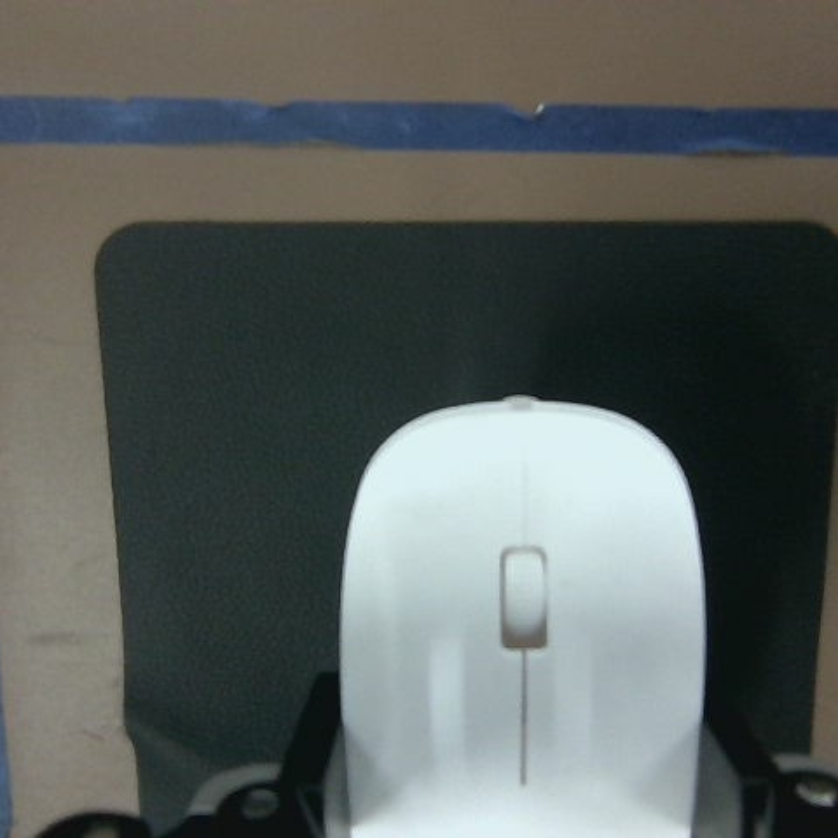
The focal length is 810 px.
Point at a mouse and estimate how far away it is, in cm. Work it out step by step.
Pixel: (522, 638)
Opposite edges: (341, 617), (704, 617)
Size in pixels = 704 − 341 = 363 px
True size ≈ 6.0 cm
Depth = focal length × true size / size in pixels = 810 × 6.0 / 363 = 13.4 cm
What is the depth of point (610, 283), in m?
0.178
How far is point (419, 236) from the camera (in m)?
0.177
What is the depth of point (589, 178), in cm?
17.5
